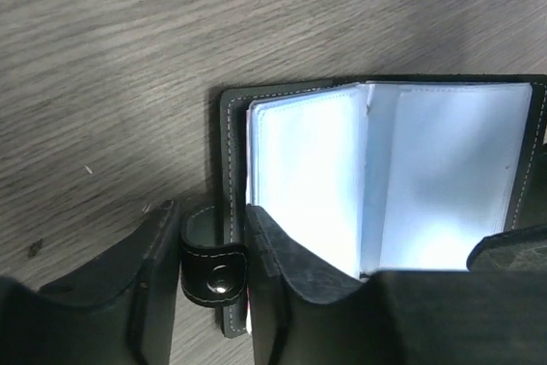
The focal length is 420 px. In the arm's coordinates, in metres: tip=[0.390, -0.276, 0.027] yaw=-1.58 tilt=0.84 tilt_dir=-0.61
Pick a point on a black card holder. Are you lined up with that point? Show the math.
Black card holder: pixel (207, 221)
Where the gripper would land, going straight down: (196, 201)
Error right in the image ≈ 0.005 m
Error up in the image ≈ -0.009 m
Image right, in the arm's axes = (cos(yaw), sin(yaw)) = (cos(-1.58), sin(-1.58)) = (-0.009, -1.000)
Image up, in the arm's axes = (-sin(yaw), cos(yaw)) = (1.000, -0.009)
Move = error right × image right + error up × image up = 0.005 × (-0.009, -1.000) + (-0.009) × (1.000, -0.009) = (-0.009, -0.005) m
Goal = tip + move = (0.390, -0.276) + (-0.009, -0.005) = (0.381, -0.281) m
Distance to move = √((-0.009)² + (-0.005)²) = 0.010 m
Lined up (within 0.02 m)? 0.010 < 0.02, so yes
